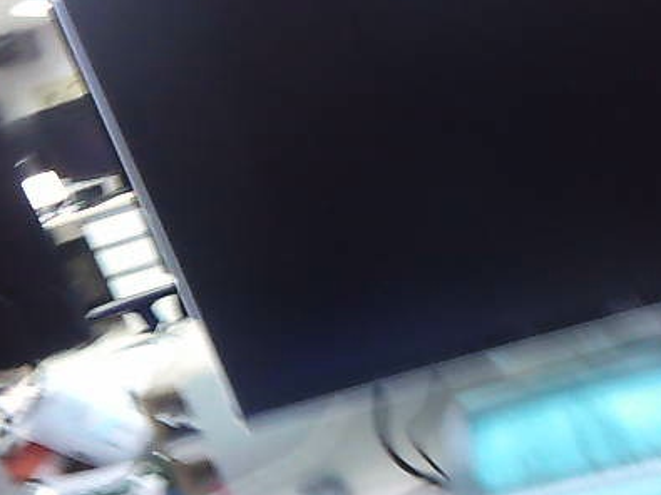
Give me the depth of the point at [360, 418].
0.695 m

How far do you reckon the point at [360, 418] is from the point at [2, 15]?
4.170 m

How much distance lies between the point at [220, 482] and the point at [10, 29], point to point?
4.050 m

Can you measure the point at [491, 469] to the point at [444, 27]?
0.287 m

